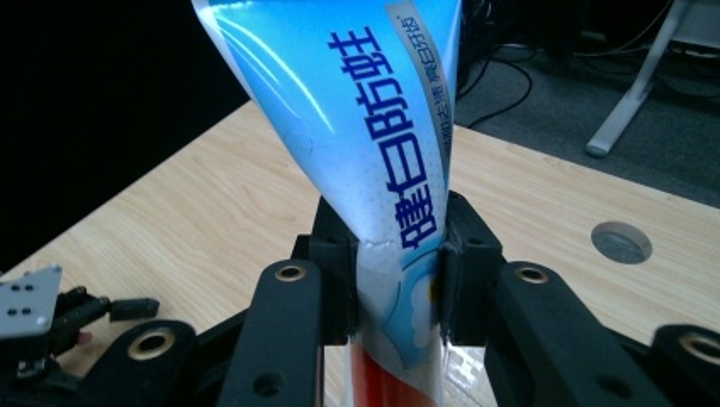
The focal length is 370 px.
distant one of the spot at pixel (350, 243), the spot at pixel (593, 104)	The spot at pixel (593, 104)
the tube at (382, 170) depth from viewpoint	2.9 inches
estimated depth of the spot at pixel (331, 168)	2.9 inches
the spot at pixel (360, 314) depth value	3.3 inches
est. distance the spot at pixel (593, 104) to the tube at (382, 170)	65.8 inches
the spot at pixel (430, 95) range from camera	3.0 inches
